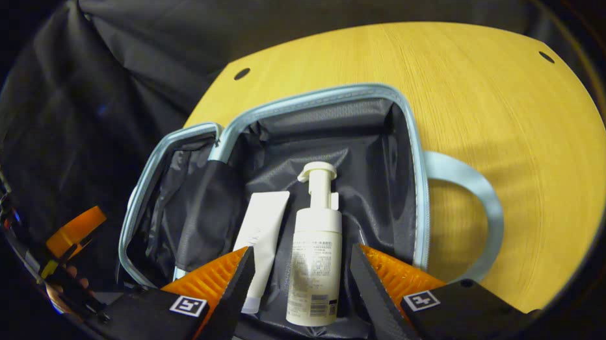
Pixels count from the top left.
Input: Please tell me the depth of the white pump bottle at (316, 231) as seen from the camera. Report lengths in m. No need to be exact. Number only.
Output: 0.17
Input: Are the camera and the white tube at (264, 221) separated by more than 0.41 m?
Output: No
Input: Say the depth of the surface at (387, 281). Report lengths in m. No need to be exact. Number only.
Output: 0.09
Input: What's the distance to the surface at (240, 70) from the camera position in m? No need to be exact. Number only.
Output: 0.52
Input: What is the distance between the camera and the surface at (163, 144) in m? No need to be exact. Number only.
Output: 0.29
